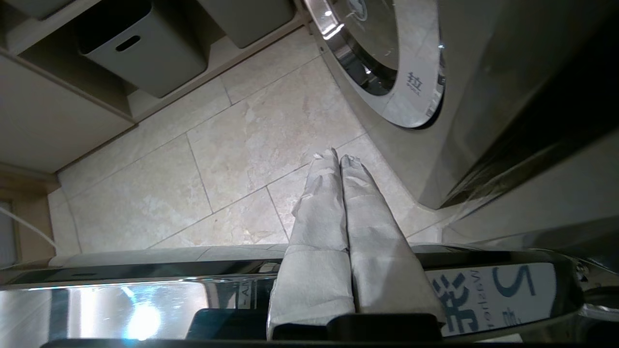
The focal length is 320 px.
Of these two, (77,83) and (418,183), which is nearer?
(418,183)

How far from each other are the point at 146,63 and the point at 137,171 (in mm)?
407

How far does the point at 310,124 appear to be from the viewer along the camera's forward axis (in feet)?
3.30

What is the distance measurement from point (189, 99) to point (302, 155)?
0.53m

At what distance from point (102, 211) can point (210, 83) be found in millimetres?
631

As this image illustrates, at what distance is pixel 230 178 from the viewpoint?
41.46 inches

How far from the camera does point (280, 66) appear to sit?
1.09 meters

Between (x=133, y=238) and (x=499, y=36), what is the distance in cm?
122.3

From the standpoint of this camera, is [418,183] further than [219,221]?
No

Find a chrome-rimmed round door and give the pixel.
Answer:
(387, 62)

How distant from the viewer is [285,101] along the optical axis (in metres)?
1.05

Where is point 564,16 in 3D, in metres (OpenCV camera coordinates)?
(0.139, -0.090, 0.173)

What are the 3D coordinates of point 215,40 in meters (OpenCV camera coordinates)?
(-0.352, -0.509, 1.157)

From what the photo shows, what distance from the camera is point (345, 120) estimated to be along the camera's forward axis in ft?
3.19

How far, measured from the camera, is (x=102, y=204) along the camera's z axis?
3.910ft

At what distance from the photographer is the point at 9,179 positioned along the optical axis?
114.6cm

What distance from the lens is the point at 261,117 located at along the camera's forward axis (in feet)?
3.50
